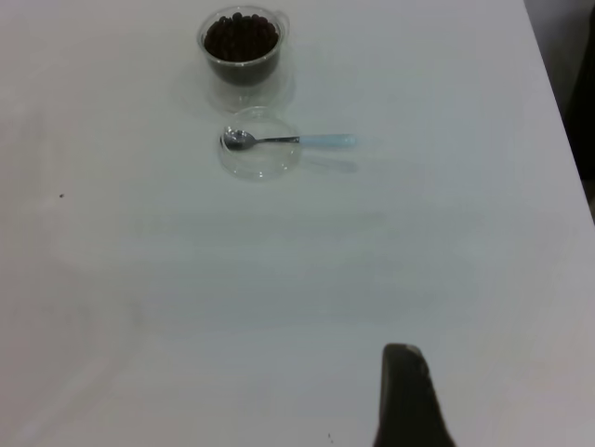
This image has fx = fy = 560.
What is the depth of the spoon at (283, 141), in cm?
58.6
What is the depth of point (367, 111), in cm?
60.8
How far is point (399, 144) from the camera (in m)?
0.584
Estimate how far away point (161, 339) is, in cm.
48.9
